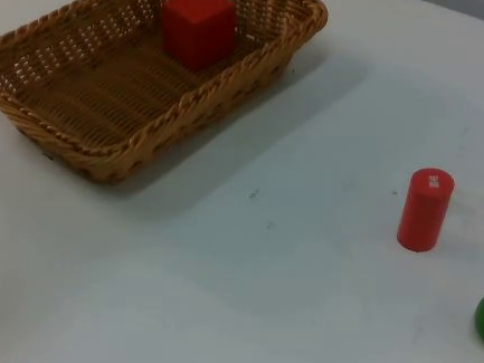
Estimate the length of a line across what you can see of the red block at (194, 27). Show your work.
True span ≈ 6.7 cm
Edges: (163, 27), (235, 27)
Span in pixels = 235 - 163 = 72 px
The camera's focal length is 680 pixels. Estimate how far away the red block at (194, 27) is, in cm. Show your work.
Distance = focal length · true span / span in pixels = 680 · 6.7 / 72 = 63.3 cm
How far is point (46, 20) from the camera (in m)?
0.617
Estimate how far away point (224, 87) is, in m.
0.562
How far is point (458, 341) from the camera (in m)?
0.459
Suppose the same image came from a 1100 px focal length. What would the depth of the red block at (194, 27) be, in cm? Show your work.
Distance = focal length · true span / span in pixels = 1100 · 6.7 / 72 = 102.4 cm
